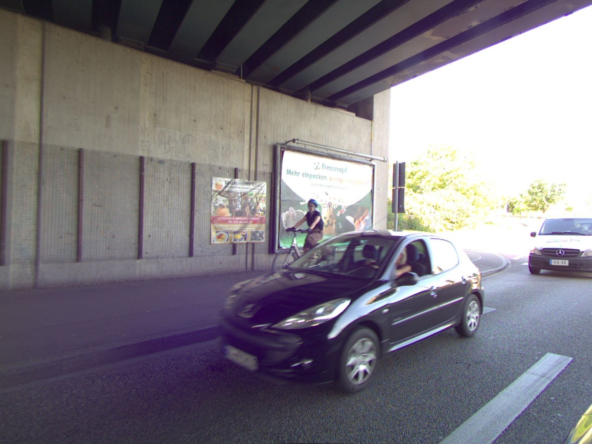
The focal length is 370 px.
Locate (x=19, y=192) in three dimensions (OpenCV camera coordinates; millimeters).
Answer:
(-4662, -485, 6411)

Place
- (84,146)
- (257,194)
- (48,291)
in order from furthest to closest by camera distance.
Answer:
(257,194)
(84,146)
(48,291)

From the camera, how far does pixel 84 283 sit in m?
6.95

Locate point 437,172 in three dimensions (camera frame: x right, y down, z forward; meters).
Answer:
(22.20, -7.41, 56.37)

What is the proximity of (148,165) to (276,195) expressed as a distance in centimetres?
314

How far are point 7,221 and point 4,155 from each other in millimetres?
1042

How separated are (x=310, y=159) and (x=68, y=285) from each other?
6229 mm

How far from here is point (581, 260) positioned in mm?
10297

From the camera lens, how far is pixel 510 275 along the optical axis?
10.6m

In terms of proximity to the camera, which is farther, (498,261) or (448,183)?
(448,183)

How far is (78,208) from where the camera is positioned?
22.6ft

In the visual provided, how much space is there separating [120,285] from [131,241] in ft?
3.02

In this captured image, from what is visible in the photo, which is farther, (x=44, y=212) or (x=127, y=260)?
(x=127, y=260)

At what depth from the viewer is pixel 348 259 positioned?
17.8ft

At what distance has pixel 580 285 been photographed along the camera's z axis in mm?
8874

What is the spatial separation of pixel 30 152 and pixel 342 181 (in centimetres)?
739

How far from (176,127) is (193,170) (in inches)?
36.7

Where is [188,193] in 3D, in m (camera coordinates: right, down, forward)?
(-2.35, -0.61, 8.14)

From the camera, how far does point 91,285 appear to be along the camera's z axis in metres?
6.80

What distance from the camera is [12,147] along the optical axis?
248 inches

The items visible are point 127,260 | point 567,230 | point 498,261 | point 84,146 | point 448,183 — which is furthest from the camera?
point 448,183

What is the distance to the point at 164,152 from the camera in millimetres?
7786
